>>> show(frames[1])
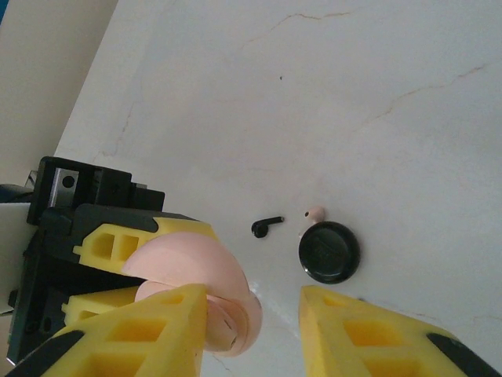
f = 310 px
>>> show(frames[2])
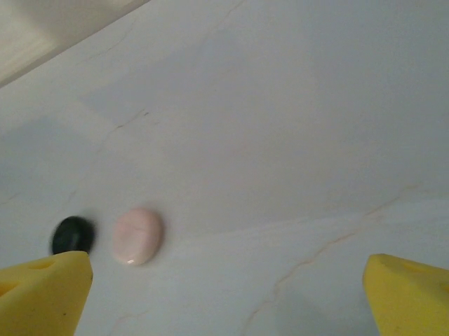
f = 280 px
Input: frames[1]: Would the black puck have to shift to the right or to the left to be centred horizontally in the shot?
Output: left
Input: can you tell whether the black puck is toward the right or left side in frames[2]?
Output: left
